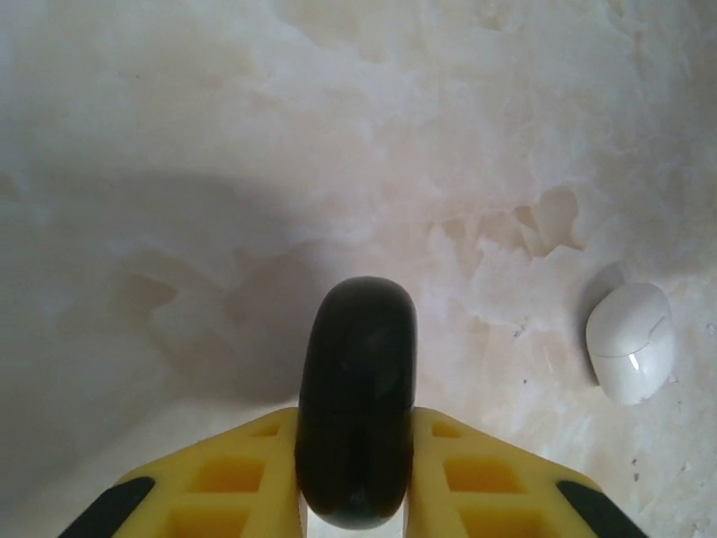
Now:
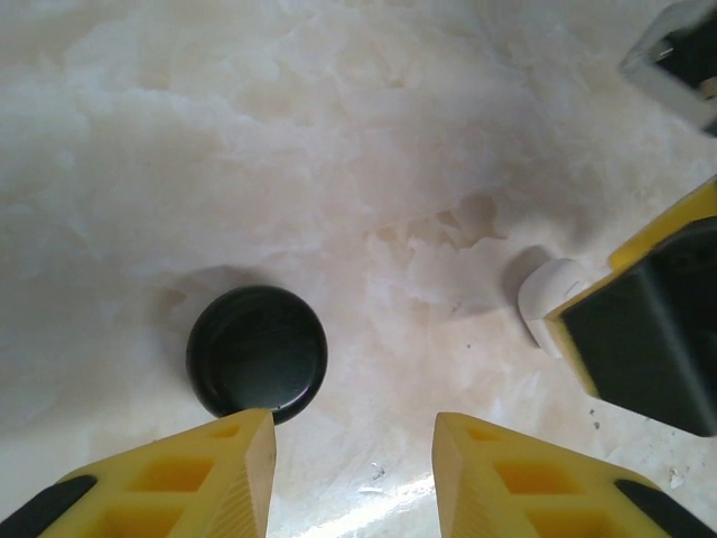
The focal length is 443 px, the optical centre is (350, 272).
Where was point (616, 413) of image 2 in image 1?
[657, 462]
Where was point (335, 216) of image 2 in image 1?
[395, 196]
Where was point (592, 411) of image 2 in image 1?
[634, 461]
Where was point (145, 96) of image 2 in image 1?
out of view
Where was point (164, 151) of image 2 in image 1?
[164, 62]
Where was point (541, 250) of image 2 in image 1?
[618, 269]
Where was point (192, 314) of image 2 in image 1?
[182, 320]
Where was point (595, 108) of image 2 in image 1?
[694, 99]
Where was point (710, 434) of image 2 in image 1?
moved
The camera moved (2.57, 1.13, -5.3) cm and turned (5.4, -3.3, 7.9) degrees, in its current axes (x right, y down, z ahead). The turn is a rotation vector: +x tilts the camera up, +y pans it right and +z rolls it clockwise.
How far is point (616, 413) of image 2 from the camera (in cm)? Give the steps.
In image 1: (657, 462)
Lens distortion: small
With the camera's turn undone = (657, 462) rotated by (-5.4, 3.3, -7.9) degrees = (740, 473)
Disparity in x = 740 - 616 = 124 px
Pixels from centre = 740 - 350 = 390 px
Depth = (focal length · move right - pixels from centre · move ahead) / disparity = (443 · 2.57 - 390 · (-5.3)) / 124 = (1138.51 - (-2067)) / 124 = 3205.51 / 124 = 25.9 cm
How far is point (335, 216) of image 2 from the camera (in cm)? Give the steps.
In image 1: (395, 196)
Lens distortion: small
With the camera's turn undone = (395, 196) rotated by (-5.4, 3.3, -7.9) degrees = (412, 231)
Disparity in x = 412 - 335 = 77 px
Pixels from centre = 412 - 350 = 62 px
Depth = (focal length · move right - pixels from centre · move ahead) / disparity = (443 · 2.57 - 62 · (-5.3)) / 77 = (1138.51 - (-328.6)) / 77 = 1467.11 / 77 = 19.1 cm
